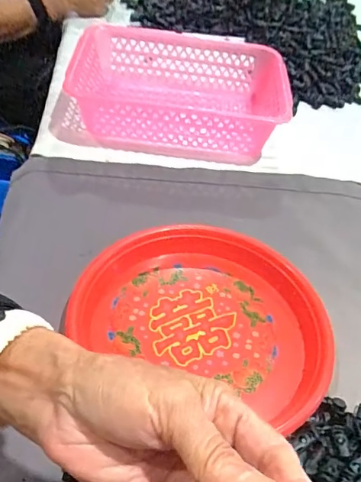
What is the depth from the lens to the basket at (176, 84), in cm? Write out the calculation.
Edges: (63, 81), (292, 111)
True span across the line of sight ≈ 35.0 cm
Apparent span = sqrt((292 - 63)^2 + (111 - 81)^2) = 231 px
Focal length ≈ 450 px
Depth = focal length * true span / apparent span = 450 * 35.0 / 231 = 68.2 cm
